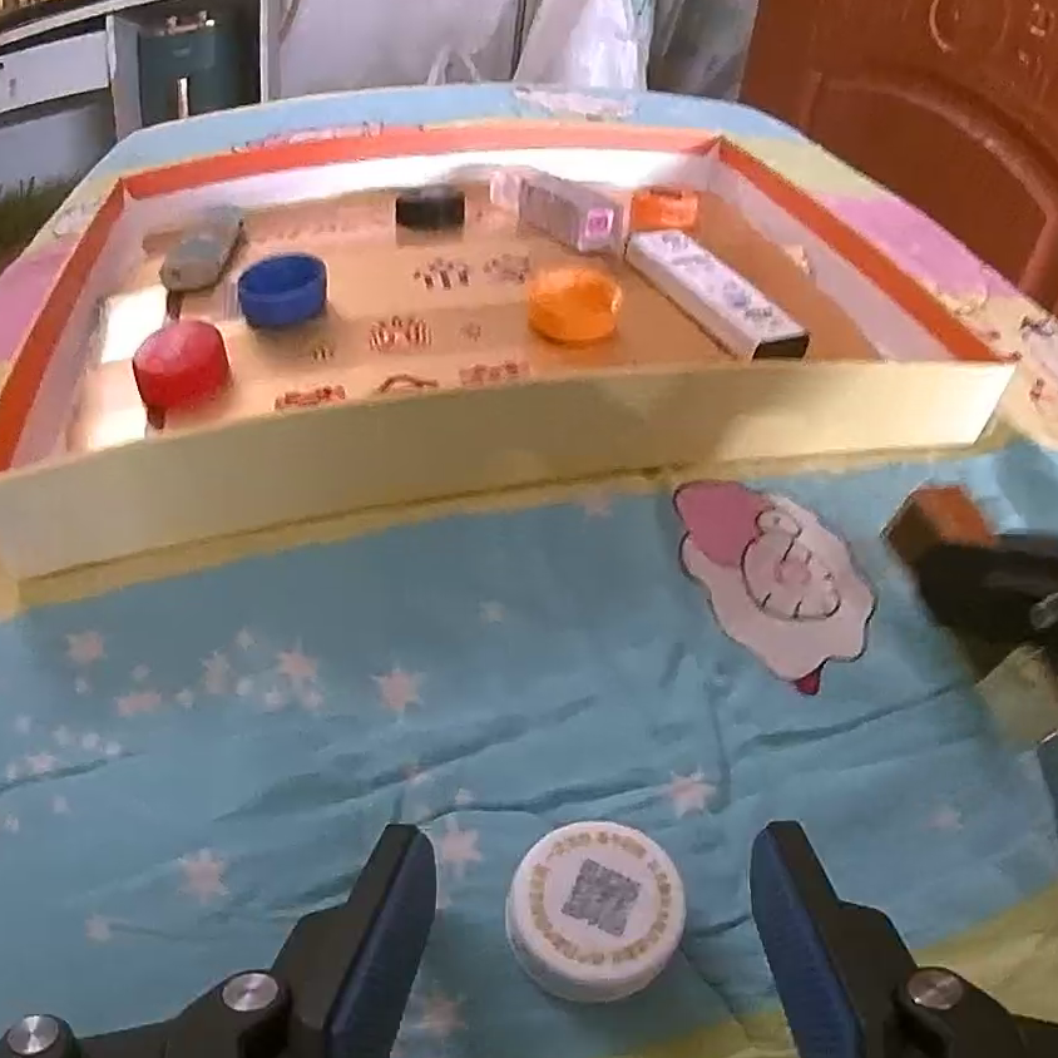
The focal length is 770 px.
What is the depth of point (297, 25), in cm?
132.3
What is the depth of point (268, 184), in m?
0.282
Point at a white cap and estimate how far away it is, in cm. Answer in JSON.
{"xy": [594, 900], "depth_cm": 12.0}
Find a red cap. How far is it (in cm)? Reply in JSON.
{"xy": [183, 362], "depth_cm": 19.0}
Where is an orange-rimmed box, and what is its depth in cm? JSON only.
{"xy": [295, 441], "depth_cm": 15.6}
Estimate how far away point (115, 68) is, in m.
0.988
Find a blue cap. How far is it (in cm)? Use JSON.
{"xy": [281, 288], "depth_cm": 21.6}
